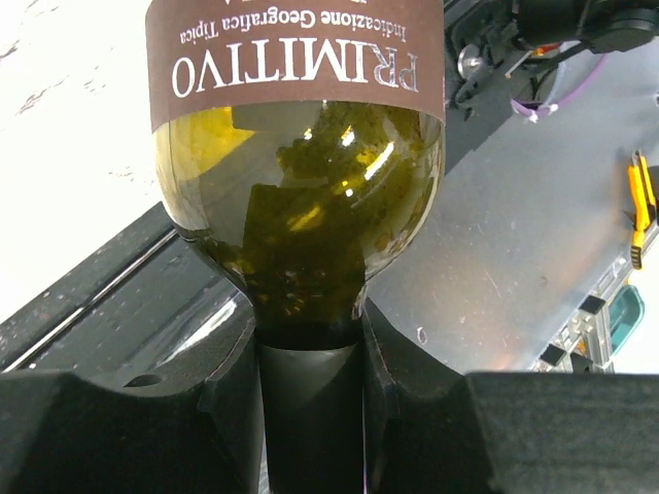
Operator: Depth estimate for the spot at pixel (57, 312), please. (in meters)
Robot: 0.240 meters
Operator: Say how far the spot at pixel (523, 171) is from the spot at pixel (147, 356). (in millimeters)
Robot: 418 millimeters
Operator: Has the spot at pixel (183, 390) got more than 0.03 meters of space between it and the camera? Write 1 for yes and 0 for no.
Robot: 1
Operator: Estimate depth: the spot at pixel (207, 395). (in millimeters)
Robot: 68 millimeters
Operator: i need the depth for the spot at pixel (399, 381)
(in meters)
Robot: 0.072 meters
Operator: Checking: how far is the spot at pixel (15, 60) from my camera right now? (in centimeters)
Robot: 19.6 centimeters
